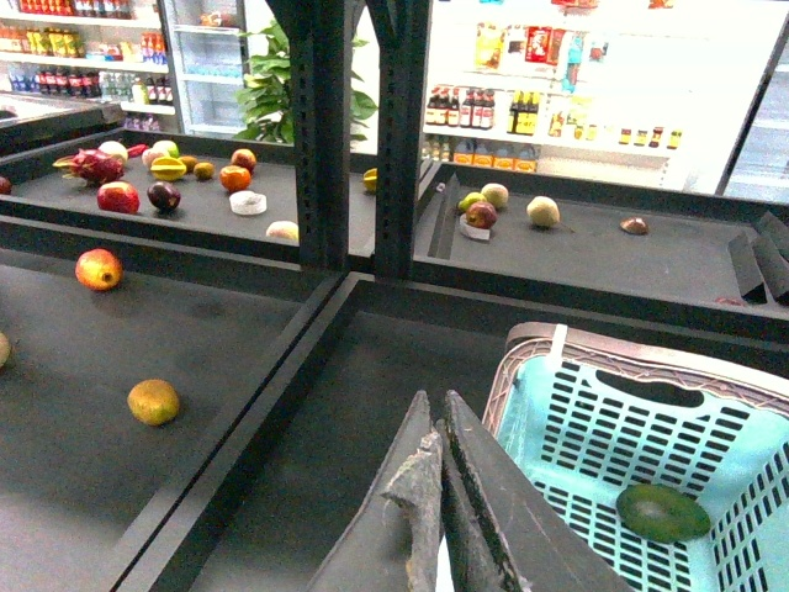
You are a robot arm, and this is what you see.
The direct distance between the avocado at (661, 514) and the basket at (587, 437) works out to 10.6 centimeters.
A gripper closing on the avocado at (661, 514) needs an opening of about 6.0 centimeters.
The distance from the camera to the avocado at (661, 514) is 52.7 centimeters.
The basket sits 57.1 centimeters from the camera.
